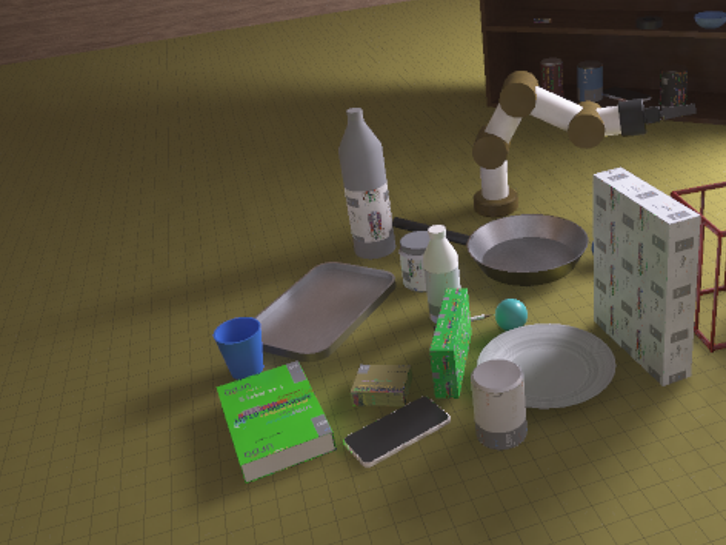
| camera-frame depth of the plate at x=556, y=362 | 4 ft. |
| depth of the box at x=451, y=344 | 4 ft. |
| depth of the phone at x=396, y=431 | 4 ft. |
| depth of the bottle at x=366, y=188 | 5 ft. |
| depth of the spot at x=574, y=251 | 5 ft. |
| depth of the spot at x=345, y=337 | 5 ft. |
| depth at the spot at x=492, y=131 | 5 ft. |
